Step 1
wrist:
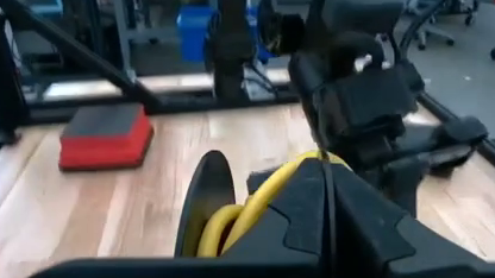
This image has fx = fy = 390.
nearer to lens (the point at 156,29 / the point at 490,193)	The point at 490,193
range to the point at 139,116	0.608 metres
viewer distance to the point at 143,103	0.696 metres
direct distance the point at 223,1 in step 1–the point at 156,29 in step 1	2.250 metres
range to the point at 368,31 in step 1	0.260 metres
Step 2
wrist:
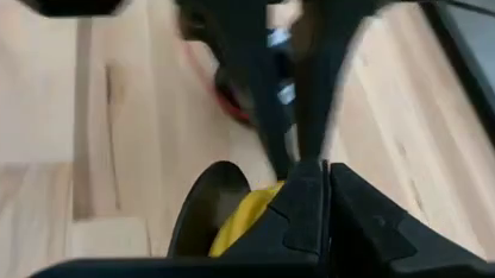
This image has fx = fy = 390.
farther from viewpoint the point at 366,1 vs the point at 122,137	The point at 122,137
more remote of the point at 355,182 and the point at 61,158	The point at 61,158
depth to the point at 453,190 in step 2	0.307 metres
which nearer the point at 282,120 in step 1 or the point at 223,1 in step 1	The point at 223,1 in step 1
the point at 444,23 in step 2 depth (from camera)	0.416 metres
